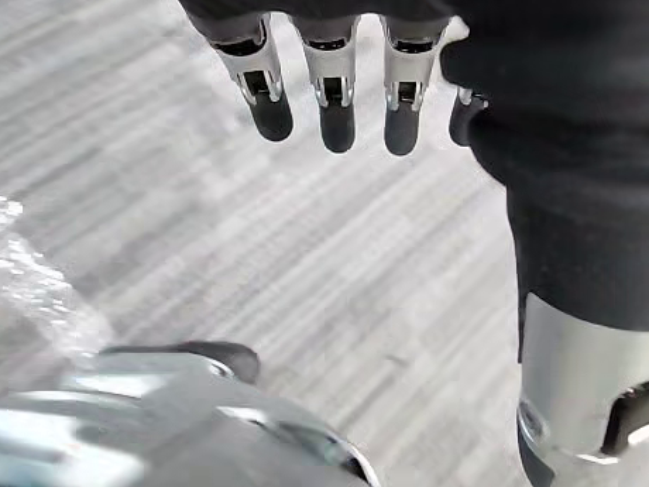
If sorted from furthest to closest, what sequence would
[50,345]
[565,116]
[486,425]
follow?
[486,425]
[50,345]
[565,116]

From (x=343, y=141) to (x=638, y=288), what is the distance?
0.144 meters

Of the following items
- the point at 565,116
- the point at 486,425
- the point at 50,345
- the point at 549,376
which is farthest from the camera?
the point at 486,425

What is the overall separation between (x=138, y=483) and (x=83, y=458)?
0.094 feet

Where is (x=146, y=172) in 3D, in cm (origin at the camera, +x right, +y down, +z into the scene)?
(-21.8, -8.7, 56.7)

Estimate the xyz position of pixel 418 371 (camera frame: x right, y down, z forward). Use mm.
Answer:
(134, 183, 590)

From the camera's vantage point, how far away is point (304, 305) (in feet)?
1.879

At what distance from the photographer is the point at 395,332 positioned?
1.944ft

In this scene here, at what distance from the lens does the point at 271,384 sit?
546 millimetres

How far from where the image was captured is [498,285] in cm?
64.0

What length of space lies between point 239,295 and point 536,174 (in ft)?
1.721

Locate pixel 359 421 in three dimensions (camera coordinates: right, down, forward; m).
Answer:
(0.047, 0.237, 0.562)

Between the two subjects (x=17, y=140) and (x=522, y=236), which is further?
(x=17, y=140)

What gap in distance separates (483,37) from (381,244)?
55.8 centimetres

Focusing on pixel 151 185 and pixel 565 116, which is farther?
pixel 151 185

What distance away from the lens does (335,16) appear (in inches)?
3.69

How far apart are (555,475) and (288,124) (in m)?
0.146

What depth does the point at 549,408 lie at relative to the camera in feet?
0.258

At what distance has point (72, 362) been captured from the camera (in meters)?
0.515

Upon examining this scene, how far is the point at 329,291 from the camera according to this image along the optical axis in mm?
584

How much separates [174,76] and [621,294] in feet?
2.065

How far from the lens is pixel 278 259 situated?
1.892 ft

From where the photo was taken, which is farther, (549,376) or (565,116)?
(549,376)
